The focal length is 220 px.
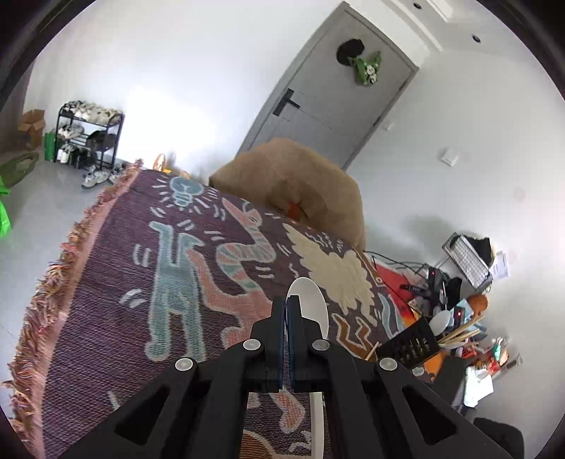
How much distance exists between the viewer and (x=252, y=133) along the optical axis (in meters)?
1.48

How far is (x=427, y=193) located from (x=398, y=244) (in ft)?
1.15

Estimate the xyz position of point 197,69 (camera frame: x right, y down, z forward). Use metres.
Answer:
(-0.601, -1.224, 1.051)

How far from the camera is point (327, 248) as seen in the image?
56.8 cm

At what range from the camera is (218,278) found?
1.007 feet

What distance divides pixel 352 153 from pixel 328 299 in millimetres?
1656

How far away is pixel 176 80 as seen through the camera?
1.07 metres

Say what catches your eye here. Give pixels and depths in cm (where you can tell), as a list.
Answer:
- patterned cloth (106, 282): 19.5 cm
- white spoon (309, 307)

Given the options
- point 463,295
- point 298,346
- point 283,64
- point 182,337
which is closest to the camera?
point 298,346

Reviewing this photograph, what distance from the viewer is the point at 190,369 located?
2.42 inches

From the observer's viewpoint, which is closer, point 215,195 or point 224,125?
point 215,195

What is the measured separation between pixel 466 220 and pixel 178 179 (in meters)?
1.17

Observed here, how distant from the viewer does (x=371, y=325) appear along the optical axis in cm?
42.3

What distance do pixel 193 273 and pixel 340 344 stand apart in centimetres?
26.1

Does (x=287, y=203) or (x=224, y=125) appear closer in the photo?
(x=287, y=203)

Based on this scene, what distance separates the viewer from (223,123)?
1.38 meters

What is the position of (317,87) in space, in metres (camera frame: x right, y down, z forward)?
(0.244, -1.168, 1.287)

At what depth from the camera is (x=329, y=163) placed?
0.75 metres
